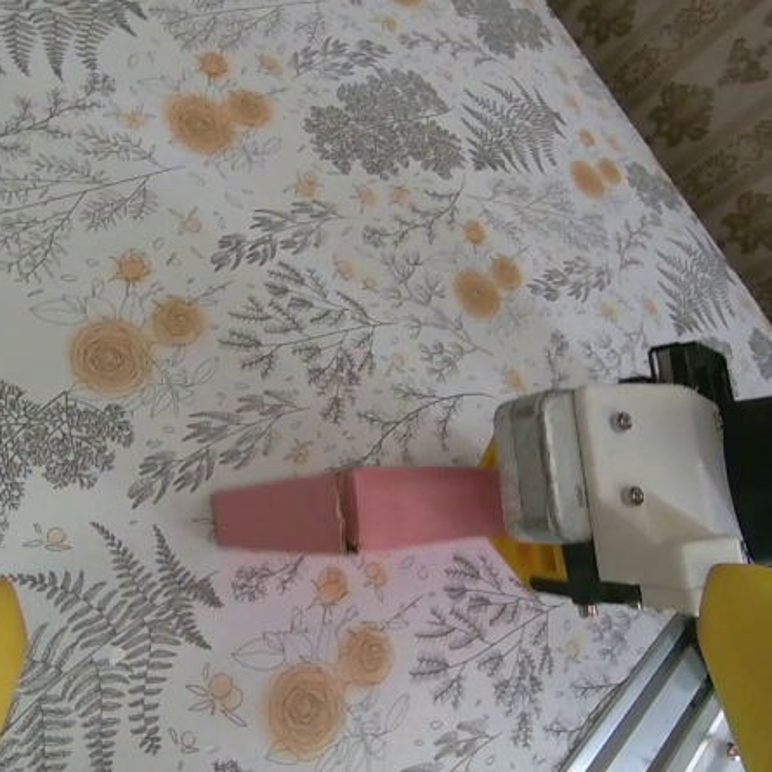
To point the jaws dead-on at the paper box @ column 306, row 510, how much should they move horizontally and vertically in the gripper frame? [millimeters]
left by 17 millimeters, down by 91 millimeters
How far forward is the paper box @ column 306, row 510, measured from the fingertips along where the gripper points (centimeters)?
13.4 centimeters
